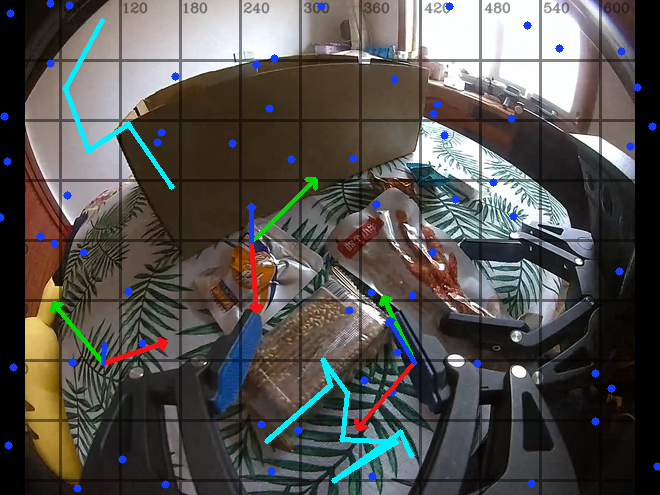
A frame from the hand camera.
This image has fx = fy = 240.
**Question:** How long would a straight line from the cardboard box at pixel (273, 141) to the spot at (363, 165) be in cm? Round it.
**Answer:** ~12 centimeters

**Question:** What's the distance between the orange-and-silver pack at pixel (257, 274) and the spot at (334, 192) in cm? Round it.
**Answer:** ~12 centimeters

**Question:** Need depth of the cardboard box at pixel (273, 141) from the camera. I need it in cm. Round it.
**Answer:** ~15 centimeters

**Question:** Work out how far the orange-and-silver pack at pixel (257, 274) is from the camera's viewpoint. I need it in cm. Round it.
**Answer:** ~15 centimeters

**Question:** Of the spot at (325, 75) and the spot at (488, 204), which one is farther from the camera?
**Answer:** the spot at (488, 204)

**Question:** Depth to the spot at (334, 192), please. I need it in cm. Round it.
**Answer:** ~22 centimeters

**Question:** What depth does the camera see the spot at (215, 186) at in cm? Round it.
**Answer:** ~15 centimeters

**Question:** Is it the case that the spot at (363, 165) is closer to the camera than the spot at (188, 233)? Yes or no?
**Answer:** no

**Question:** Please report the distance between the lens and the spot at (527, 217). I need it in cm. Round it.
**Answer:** ~20 centimeters

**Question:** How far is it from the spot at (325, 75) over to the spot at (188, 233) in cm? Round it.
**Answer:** ~16 centimeters

